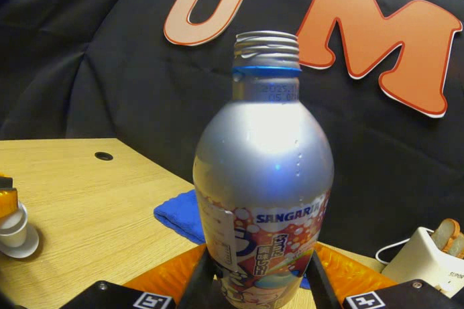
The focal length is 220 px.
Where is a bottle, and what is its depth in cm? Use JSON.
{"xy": [263, 160], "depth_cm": 7.4}
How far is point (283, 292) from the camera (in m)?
0.109
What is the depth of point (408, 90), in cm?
31.4
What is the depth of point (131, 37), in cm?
51.0
